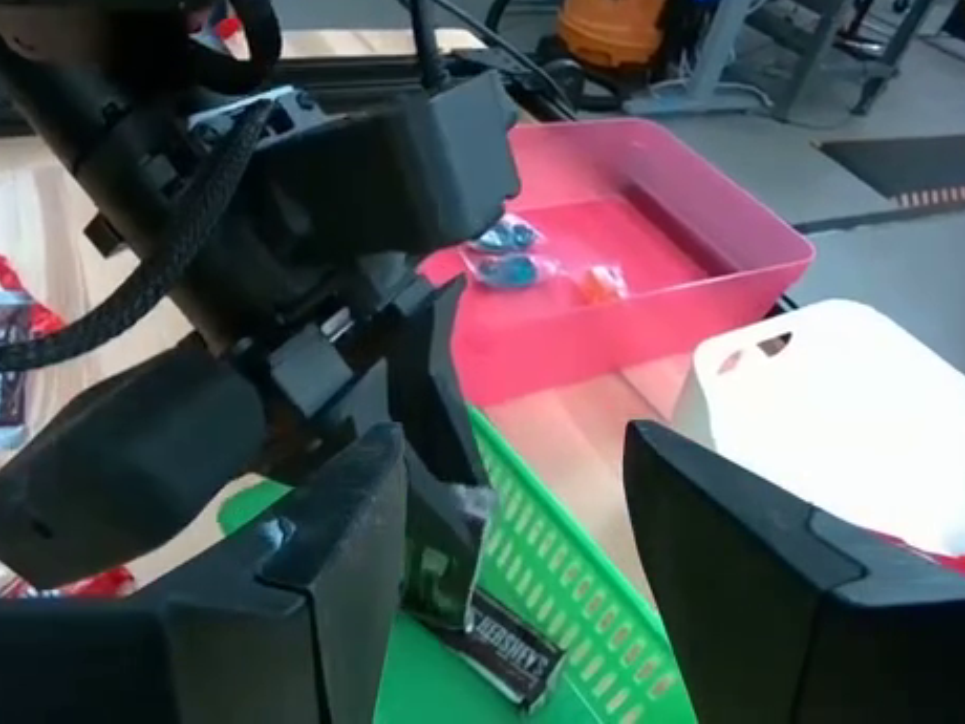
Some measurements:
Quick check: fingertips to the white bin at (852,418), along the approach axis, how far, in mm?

247 mm

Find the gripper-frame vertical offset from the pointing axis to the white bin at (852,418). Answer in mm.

down by 118 mm

